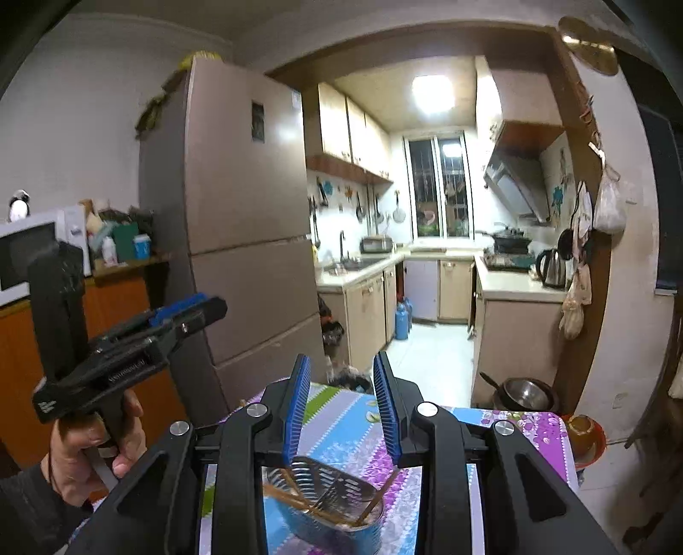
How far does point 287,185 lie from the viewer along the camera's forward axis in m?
0.952

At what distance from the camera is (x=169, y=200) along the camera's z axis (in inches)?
27.46

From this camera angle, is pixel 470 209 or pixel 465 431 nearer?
pixel 465 431

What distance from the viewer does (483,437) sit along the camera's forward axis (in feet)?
0.209

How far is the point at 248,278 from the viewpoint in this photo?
83.4 cm

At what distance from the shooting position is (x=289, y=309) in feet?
3.334

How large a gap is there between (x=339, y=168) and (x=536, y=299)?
5.961ft

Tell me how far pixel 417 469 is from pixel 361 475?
0.324ft

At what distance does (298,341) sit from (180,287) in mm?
521

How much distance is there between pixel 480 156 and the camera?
247.2 centimetres

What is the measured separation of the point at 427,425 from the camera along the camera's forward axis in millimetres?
69

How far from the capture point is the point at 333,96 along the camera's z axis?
1.634m

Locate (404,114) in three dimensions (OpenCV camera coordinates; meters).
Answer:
(0.677, -1.855, 2.245)

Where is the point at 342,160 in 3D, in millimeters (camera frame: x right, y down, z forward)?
(21, -996, 1838)

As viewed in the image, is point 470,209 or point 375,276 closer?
point 375,276

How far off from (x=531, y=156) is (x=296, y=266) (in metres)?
1.784

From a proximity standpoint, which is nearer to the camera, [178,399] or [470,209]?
[178,399]

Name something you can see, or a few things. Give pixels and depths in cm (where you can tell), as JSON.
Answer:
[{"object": "orange bowl", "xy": [585, 431]}, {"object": "utensil holder", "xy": [337, 530]}, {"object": "microwave", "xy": [30, 252]}, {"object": "tall fridge", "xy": [248, 239], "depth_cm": 82.2}, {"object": "steel pot", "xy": [527, 393], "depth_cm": 104.7}]
